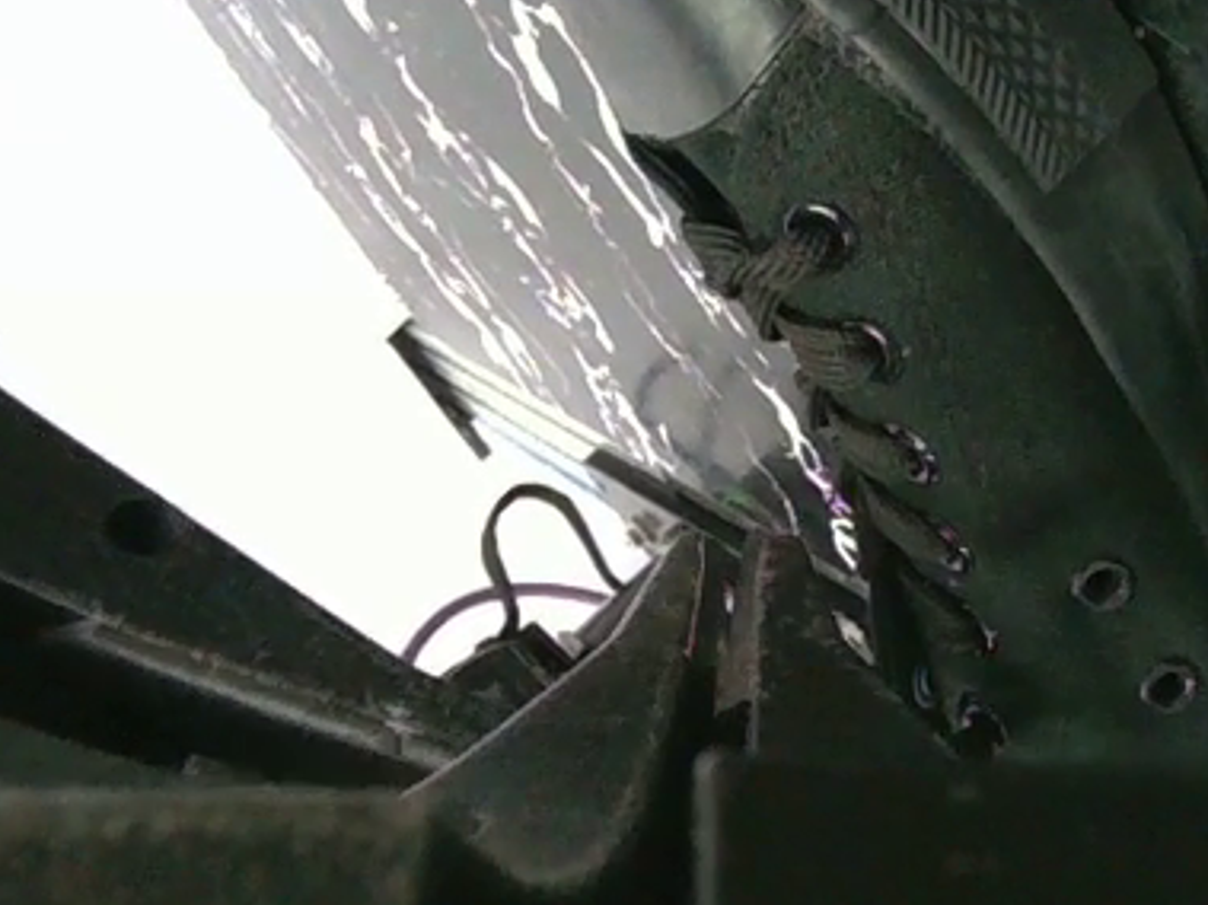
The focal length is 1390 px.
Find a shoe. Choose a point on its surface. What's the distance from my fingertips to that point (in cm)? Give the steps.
Where the fingertips would meet: pixel (735, 564), depth ≈ 14.9 cm
Shoe: pixel (868, 65), depth ≈ 16.0 cm
Ahead = object depth − fingertip depth = 16.0 − 14.9 = 1.1 cm
Right of the fingertips ≈ 1.5 cm
Down from the fingertips ≈ -5.6 cm
Straight-line distance = √(ahead² + right² + down²) = √(1.1² + 1.5² + (-5.6)²) = 5.9 cm
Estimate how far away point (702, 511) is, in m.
0.530
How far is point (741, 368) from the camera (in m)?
0.372
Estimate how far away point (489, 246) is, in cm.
48.6
